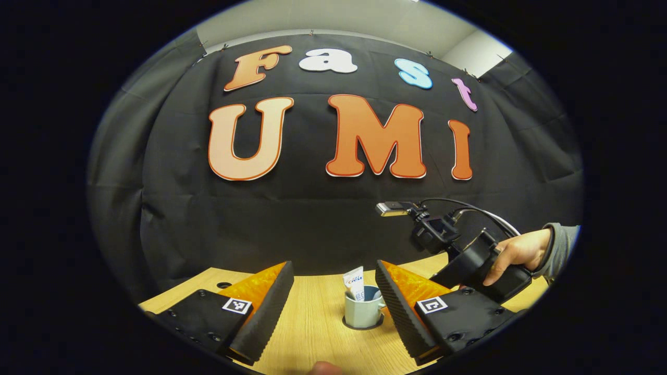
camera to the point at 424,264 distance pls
Estimated at 56.9 centimeters.
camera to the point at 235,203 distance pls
Estimated at 47.8 centimeters.
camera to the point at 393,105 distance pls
Estimated at 53.8 centimeters.
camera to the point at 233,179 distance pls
Estimated at 46.5 centimeters.
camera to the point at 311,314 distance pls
Estimated at 30.8 centimeters.
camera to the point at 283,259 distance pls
Estimated at 52.1 centimeters.
